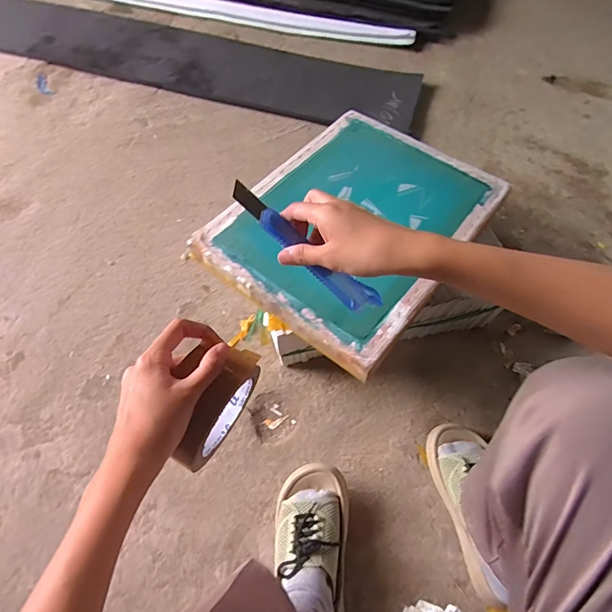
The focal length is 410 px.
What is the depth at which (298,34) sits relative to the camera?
1.240 metres

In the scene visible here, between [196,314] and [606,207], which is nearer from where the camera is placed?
[196,314]

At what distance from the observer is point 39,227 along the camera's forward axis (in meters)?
0.870

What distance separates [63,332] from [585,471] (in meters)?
0.803

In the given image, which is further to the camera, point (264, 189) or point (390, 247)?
point (264, 189)

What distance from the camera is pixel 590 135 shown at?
1049 millimetres

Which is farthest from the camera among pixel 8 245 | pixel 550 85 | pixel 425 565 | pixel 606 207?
pixel 550 85

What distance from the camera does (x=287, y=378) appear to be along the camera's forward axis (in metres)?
0.729

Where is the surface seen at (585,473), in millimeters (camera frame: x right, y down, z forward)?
(206, 123, 300)

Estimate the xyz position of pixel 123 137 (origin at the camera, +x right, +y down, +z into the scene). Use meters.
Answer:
(-0.455, -0.419, 1.015)

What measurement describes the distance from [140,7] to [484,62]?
1.095 m

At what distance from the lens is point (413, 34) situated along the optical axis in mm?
1231

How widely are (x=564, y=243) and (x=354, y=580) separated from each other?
76.8 centimetres

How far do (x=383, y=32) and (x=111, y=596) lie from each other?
1.525 meters

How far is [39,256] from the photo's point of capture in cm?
83.3

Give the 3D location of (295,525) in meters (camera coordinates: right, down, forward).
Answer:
(-0.014, 0.296, 0.549)

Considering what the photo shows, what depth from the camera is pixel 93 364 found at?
2.403 feet

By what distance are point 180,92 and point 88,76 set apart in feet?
0.876

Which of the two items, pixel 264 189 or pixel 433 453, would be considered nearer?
pixel 433 453

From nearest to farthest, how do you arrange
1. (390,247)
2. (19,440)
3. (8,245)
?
1. (390,247)
2. (19,440)
3. (8,245)

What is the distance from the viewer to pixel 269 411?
70.7 cm

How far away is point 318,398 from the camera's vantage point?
709mm

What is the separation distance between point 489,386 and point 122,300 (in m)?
0.708
